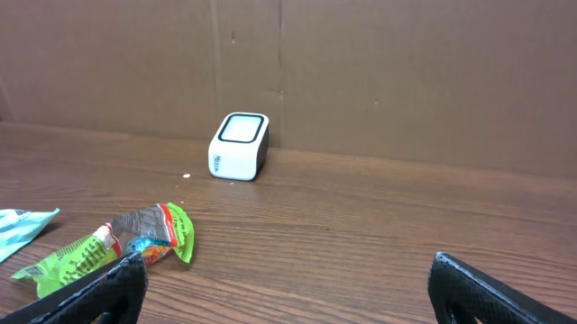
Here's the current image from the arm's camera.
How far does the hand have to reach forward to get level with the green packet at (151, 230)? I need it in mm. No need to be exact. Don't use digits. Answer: one hundred ninety-six millimetres
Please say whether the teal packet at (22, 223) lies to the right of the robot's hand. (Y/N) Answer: N
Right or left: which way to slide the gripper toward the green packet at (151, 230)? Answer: left
